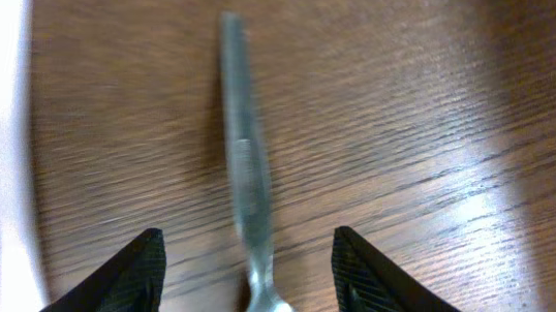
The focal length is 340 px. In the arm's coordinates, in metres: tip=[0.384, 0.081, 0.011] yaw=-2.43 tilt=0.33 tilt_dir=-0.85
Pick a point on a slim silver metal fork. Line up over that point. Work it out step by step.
Slim silver metal fork: at (244, 146)
Going straight down, the gripper lands at: (249, 215)
Error right in the image ≈ -0.002 m
Error up in the image ≈ 0.025 m
Image right, in the arm's axes = (cos(yaw), sin(yaw)) = (cos(-2.43), sin(-2.43)) = (-0.757, -0.653)
Image up, in the arm's axes = (-sin(yaw), cos(yaw)) = (0.653, -0.757)
Move = error right · image right + error up · image up = -0.002 · (-0.757, -0.653) + 0.025 · (0.653, -0.757) = (0.018, -0.018) m
New position = tip + move = (0.384, 0.081) + (0.018, -0.018) = (0.402, 0.063) m
Length of the move = √(0.018² + (-0.018)²) = 0.025 m
Already lined up (within 0.02 m)? 0.025 ≥ 0.02, so no
